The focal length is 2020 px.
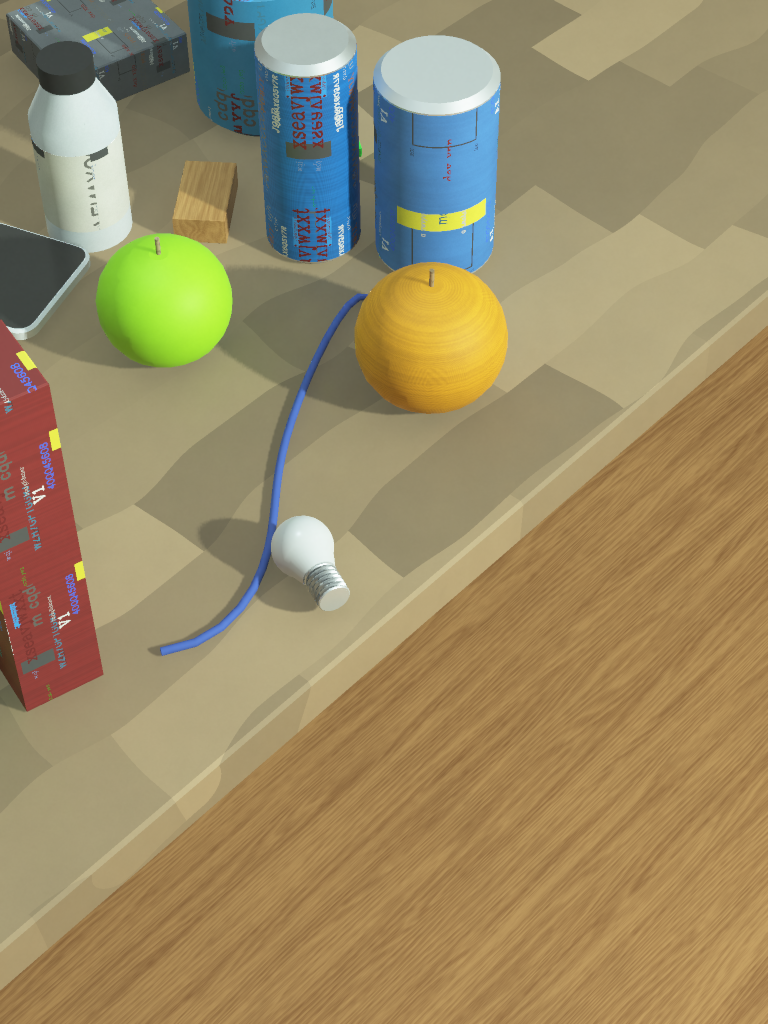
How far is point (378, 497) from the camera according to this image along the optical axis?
1008 millimetres

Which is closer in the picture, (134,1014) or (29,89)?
(29,89)

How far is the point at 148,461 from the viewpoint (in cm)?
102.6

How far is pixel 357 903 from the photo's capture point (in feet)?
5.398

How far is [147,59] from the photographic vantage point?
47.81 inches

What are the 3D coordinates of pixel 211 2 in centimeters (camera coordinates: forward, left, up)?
(113.0, 9.7, 28.6)

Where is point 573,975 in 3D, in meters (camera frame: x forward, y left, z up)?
(1.601, -0.151, -0.368)

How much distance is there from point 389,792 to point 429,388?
2.537ft

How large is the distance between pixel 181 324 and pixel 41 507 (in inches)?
8.47

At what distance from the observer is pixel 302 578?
37.52 inches

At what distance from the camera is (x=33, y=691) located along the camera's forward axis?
0.915 metres

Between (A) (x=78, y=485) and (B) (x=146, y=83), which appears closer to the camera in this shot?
(A) (x=78, y=485)

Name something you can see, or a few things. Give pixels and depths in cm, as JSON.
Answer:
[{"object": "bulb", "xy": [310, 559], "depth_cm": 95.0}]

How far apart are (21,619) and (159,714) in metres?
0.084

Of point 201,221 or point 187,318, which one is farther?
point 201,221

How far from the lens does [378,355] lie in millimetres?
1005

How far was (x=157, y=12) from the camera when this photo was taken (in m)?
1.233

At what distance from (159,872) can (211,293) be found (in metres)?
0.760
